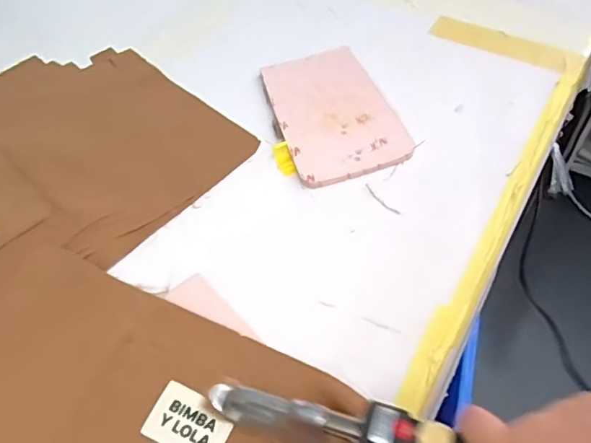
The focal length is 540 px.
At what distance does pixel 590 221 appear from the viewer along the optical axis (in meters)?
1.328

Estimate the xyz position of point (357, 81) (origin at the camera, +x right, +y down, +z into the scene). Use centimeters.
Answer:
(6.7, -15.1, 57.5)

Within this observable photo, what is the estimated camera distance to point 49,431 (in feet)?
1.309

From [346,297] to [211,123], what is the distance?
0.240 metres

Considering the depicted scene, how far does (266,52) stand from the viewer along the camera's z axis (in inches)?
25.57

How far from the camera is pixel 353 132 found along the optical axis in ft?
1.750

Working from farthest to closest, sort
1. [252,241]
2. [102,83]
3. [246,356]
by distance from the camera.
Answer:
[102,83] > [252,241] > [246,356]

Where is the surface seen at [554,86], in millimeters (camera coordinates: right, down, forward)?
(279, -146, 569)

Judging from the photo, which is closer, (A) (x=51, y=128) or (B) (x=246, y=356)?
(B) (x=246, y=356)

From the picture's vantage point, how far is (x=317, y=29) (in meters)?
0.650

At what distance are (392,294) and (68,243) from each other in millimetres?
282

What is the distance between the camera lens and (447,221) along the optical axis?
0.480 meters

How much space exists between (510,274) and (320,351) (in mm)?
442

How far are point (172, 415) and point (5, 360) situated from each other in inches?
5.83

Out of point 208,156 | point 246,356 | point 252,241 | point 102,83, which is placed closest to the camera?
point 246,356

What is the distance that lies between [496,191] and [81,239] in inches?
14.83

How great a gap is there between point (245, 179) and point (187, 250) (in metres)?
0.093

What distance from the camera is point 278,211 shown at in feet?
1.635

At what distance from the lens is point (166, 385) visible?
40.4 centimetres

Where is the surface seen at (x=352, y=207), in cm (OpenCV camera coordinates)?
(5.2, -1.3, 49.1)

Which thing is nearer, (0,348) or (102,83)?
(0,348)

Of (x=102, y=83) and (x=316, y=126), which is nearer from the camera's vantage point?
(x=316, y=126)

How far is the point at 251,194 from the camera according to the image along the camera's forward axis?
0.513 metres
